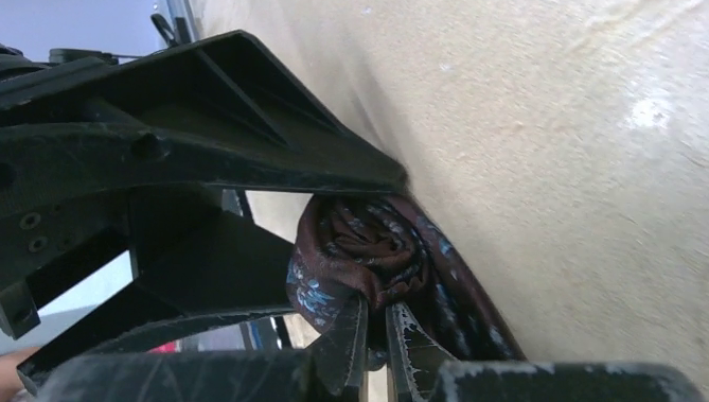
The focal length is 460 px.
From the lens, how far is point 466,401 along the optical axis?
3.8 cm

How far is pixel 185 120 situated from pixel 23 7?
70.6 centimetres

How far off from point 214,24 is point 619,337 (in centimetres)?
42.0

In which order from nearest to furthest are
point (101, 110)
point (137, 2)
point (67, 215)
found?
point (101, 110) → point (67, 215) → point (137, 2)

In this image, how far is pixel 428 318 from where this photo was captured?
0.490 ft

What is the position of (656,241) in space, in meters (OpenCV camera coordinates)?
(0.059, 0.008, 0.086)

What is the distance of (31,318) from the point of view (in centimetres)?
16.7

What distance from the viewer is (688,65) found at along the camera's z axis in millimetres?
75

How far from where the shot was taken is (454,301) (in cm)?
14.2

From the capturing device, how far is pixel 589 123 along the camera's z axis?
0.312 ft

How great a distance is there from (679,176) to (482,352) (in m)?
0.075

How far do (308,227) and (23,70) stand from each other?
0.120m

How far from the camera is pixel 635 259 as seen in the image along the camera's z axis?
0.297 feet

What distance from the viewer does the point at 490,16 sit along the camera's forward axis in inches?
4.58

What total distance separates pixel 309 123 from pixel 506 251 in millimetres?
82

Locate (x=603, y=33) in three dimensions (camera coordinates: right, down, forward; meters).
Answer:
(0.051, -0.034, 0.089)

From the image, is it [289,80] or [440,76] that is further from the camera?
[289,80]

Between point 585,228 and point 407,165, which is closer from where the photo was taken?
point 585,228

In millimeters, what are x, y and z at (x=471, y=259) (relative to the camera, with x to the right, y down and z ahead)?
(36, 18, 140)

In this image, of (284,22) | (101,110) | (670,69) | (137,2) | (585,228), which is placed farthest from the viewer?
(137,2)

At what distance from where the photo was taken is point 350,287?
14.6cm

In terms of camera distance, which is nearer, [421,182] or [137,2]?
[421,182]

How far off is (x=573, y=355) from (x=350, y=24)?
0.146 meters
